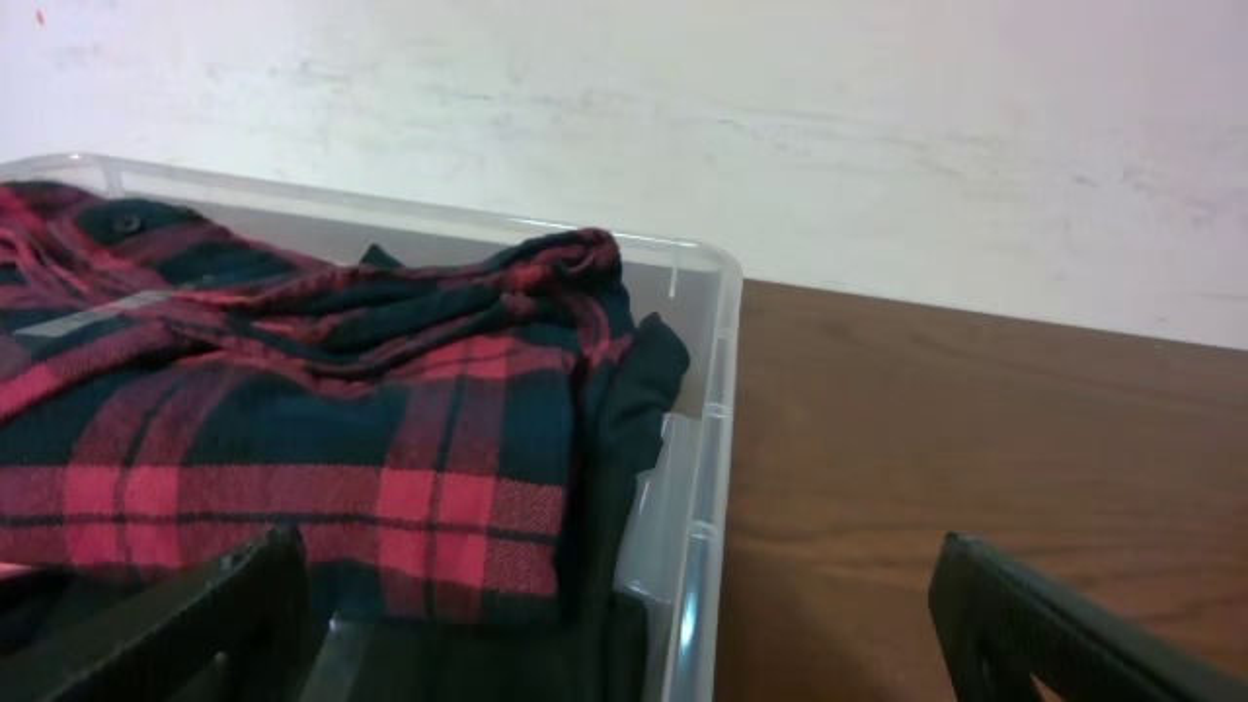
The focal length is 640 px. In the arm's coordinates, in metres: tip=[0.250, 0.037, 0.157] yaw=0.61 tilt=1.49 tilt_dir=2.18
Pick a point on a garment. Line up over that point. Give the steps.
Garment: pixel (353, 420)
Where the gripper would land: below the picture
Gap right in the picture ≈ -0.072 m
Gap up in the picture ≈ 0.076 m
Picture right, in the arm's axes = (cos(yaw), sin(yaw)) = (cos(0.61), sin(0.61)) = (0.820, 0.573)
Picture up, in the arm's axes = (-sin(yaw), cos(yaw)) = (-0.573, 0.820)
Move = gap right × picture right + gap up × picture up = -0.072 × (0.820, 0.573) + 0.076 × (-0.573, 0.820) = (-0.103, 0.021) m
New position = tip + move = (0.250, 0.037) + (-0.103, 0.021) = (0.147, 0.058) m
Distance to move = √((-0.103)² + 0.021²) = 0.105 m
Lined up to begin with (within 0.02 m)? 0.105 ≥ 0.02, so no
